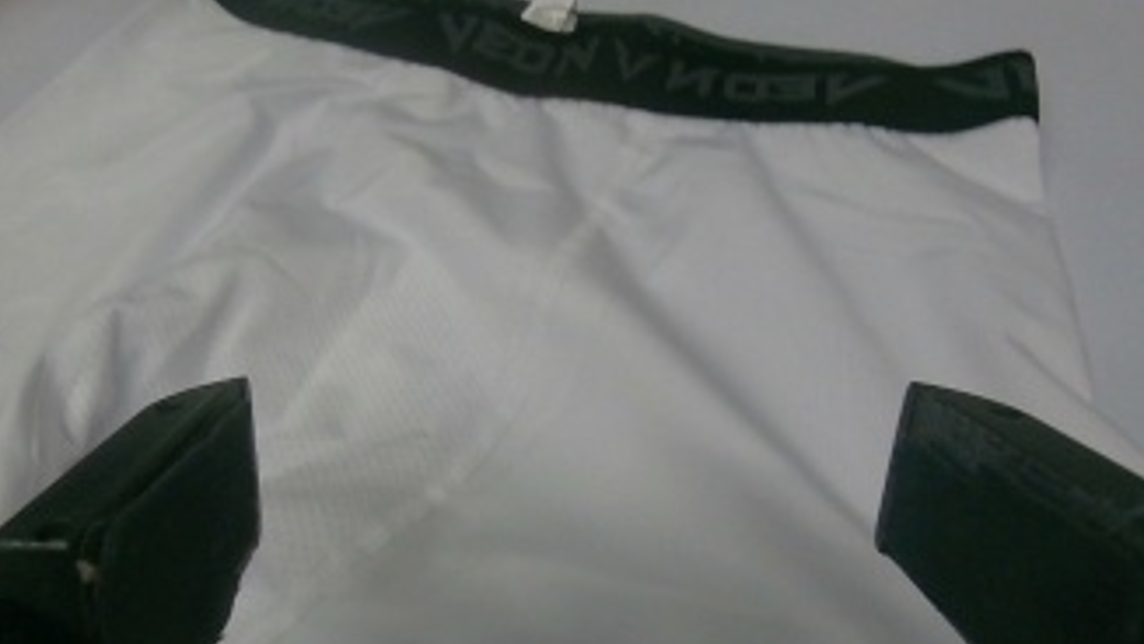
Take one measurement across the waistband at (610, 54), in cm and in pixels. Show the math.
Real size ≈ 32.8 cm
Edge pixels: (225, 9), (1038, 105)
Size in pixels = √((1038 − 225)² + (105 − 9)²) = 819 px
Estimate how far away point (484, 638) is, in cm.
15.4
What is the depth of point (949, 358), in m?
0.185
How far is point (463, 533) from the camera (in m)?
0.169
